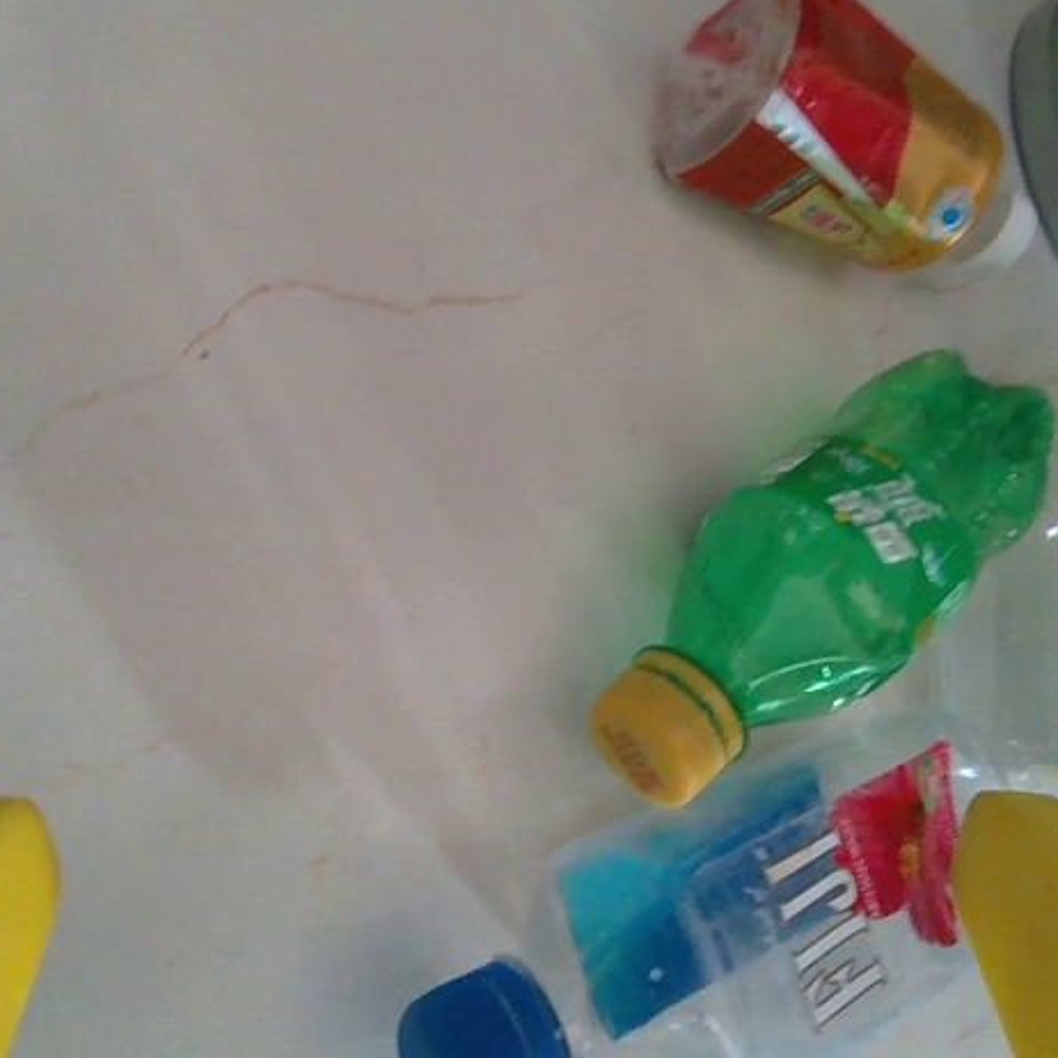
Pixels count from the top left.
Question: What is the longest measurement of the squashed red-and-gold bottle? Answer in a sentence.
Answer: I make the squashed red-and-gold bottle about 4.9 inches.

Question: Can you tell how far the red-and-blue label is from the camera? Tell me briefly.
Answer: Looks like 6.9 inches.

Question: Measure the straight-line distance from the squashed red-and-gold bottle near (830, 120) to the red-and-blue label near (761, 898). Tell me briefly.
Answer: Straight line: 7.8 inches.

